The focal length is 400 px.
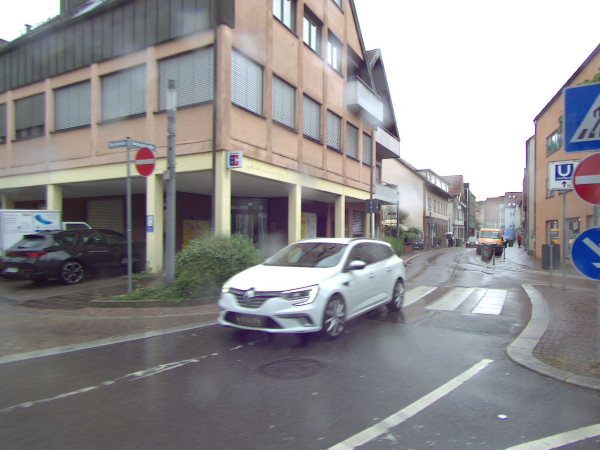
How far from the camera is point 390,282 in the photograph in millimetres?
7744

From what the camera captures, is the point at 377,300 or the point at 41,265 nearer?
the point at 377,300

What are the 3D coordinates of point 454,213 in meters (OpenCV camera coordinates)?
(26.02, -1.84, 65.15)

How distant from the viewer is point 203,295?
8380 millimetres

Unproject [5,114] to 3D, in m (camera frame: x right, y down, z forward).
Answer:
(-11.82, -4.28, 16.55)

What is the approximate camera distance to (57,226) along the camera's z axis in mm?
13246

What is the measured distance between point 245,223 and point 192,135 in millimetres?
8425

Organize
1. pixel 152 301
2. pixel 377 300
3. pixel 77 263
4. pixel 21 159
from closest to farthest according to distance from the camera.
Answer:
pixel 377 300 < pixel 152 301 < pixel 77 263 < pixel 21 159

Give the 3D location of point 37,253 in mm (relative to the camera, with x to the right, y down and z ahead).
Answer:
(-6774, 719, 10545)

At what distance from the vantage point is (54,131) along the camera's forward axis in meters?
14.9

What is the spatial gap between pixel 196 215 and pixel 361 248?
1295cm

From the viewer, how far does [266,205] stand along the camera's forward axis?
1977cm

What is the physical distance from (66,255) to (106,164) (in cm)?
367

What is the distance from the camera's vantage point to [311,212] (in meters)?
21.3

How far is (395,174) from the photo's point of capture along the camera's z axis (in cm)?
4636

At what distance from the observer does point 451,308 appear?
7.77 m

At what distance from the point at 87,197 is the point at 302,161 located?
12.5 metres

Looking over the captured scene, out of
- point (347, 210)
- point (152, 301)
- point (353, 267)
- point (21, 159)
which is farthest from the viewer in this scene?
point (347, 210)

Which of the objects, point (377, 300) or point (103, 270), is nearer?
point (377, 300)

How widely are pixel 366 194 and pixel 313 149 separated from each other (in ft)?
20.0

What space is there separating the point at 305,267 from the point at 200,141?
6.44 meters

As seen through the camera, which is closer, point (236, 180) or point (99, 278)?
point (99, 278)

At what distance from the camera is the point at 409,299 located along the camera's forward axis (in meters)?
9.02
